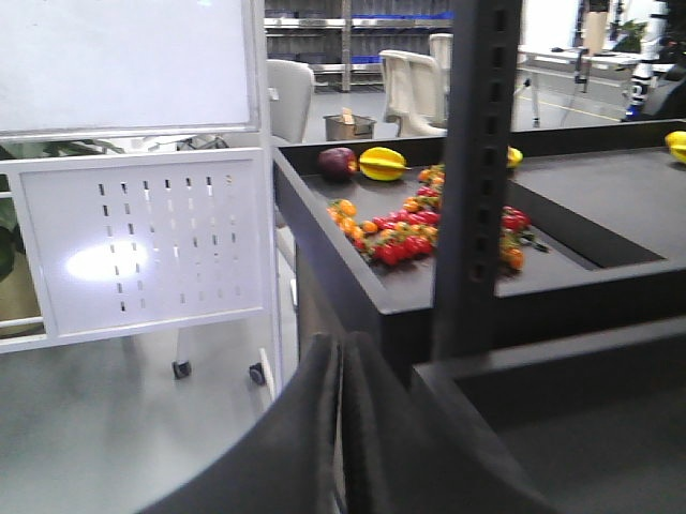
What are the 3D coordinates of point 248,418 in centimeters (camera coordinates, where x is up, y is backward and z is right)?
(-50.1, -150.3, -26.0)

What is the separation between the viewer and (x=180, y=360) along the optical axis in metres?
1.672

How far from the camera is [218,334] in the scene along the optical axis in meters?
1.891

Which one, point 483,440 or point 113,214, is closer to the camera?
point 483,440

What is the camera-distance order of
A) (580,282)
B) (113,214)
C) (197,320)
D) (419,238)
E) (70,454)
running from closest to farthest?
1. (580,282)
2. (419,238)
3. (113,214)
4. (197,320)
5. (70,454)

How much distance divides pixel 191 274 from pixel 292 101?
2.497 ft

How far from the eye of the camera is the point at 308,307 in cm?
116.9

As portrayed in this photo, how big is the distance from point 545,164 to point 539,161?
0.033 meters

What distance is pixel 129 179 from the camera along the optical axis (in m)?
1.048

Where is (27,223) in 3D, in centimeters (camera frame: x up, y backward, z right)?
(3.3, -102.5, -59.7)

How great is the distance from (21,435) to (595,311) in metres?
1.470

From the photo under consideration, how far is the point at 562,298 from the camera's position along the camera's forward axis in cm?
61.3

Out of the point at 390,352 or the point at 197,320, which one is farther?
the point at 197,320

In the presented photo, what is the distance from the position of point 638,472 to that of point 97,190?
97.6 centimetres

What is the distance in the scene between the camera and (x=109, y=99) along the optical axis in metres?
0.990

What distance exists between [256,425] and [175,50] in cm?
103.5

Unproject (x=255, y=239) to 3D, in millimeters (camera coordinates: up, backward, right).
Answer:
(2, -1177, -188)

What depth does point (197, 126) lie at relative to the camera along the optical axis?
105.5cm

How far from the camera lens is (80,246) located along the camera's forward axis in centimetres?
107.1

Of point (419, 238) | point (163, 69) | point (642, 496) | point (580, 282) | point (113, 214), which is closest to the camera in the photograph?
point (642, 496)

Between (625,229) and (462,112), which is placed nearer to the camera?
(462,112)

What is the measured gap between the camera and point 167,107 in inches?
40.45

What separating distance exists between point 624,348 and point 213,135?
0.820 m
